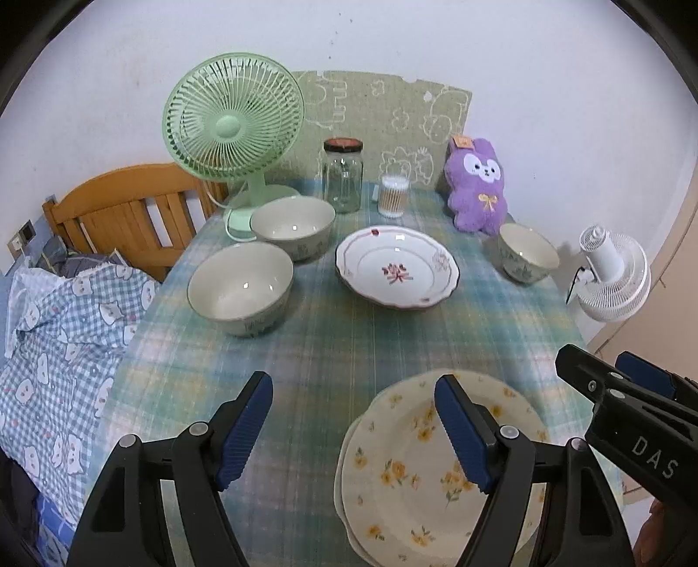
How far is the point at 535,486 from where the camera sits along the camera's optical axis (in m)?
0.161

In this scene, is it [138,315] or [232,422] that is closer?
[232,422]

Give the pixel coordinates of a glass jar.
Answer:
[343,177]

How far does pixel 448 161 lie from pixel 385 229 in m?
0.238

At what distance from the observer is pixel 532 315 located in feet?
1.179

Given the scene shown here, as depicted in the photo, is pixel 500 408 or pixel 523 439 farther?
pixel 500 408

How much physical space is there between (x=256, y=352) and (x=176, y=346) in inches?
4.59

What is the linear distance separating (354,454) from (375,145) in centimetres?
57.7

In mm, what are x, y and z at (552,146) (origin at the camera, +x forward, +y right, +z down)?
(441, 505, -397)

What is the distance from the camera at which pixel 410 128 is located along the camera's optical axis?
0.482 metres

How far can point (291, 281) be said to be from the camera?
0.904 ft

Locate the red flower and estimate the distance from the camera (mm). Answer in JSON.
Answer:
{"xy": [397, 268], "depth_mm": 398}

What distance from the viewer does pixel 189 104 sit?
9.51 inches

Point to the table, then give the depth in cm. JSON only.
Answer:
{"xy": [331, 349], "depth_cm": 30.8}

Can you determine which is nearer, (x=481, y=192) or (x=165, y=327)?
(x=165, y=327)

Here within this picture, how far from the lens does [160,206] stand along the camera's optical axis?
1.912 feet

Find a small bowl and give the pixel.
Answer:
[528, 253]

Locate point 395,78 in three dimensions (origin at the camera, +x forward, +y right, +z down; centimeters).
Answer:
(39.7, 8.7, -45.9)

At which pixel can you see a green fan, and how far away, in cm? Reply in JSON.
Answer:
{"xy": [233, 127], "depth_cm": 27.8}

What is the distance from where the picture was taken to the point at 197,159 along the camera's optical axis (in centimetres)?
30.7

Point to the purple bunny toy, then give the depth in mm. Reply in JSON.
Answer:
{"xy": [476, 188], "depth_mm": 454}

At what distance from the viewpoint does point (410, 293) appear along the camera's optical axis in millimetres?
366

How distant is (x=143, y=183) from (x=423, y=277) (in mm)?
755
